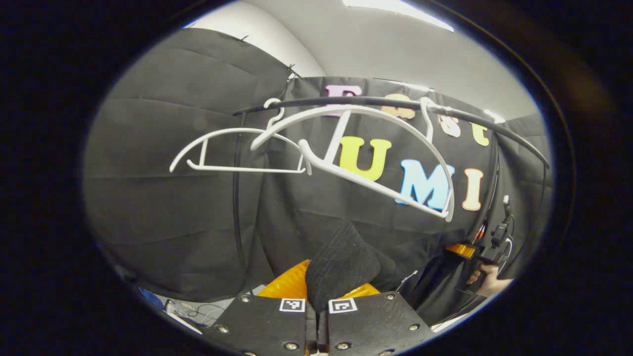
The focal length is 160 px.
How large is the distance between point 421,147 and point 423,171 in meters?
0.18

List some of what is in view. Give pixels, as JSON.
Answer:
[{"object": "white hanger", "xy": [369, 181]}, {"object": "black garment", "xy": [340, 262]}]

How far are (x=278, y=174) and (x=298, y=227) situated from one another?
1.382 ft

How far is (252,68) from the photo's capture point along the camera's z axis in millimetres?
840

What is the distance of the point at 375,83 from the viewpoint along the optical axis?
0.99 meters

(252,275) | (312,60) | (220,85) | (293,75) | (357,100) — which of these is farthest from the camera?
(312,60)

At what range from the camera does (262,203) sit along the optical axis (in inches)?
41.32

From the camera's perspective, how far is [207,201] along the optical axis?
27.59 inches

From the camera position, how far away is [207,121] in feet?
2.12

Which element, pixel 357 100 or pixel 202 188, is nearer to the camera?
pixel 357 100

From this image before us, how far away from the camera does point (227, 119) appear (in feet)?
2.50

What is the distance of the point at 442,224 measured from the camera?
661mm

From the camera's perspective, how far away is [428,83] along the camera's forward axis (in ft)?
6.34

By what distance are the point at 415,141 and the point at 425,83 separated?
2.66 meters

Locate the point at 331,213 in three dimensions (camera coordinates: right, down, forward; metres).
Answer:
(0.093, 0.242, 0.950)

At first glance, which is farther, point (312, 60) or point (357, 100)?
point (312, 60)

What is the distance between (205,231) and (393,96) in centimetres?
160.6

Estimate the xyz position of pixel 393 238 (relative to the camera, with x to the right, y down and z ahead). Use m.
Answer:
(0.460, 0.402, 0.804)
